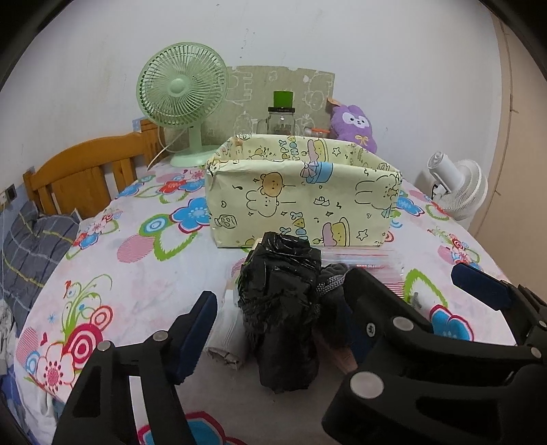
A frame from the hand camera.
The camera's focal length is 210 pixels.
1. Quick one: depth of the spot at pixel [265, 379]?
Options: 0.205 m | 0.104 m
0.104 m
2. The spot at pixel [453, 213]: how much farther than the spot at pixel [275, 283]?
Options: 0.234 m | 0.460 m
0.460 m
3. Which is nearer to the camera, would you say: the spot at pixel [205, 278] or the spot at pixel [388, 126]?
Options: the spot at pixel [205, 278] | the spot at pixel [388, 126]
the spot at pixel [205, 278]
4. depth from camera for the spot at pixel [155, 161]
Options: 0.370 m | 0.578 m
0.578 m
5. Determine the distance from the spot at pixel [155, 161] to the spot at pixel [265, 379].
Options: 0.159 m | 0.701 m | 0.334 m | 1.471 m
0.701 m
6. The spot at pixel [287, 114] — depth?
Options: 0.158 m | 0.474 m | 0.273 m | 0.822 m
0.474 m
